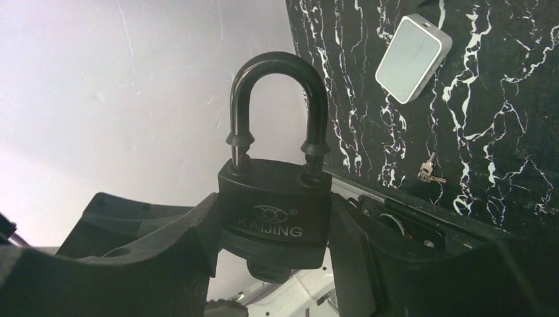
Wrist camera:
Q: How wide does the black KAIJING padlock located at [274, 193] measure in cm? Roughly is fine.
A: The width of the black KAIJING padlock located at [274, 193] is 5 centimetres.
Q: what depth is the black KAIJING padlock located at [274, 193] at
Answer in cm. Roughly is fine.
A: The distance between the lens and the black KAIJING padlock located at [274, 193] is 13 centimetres.
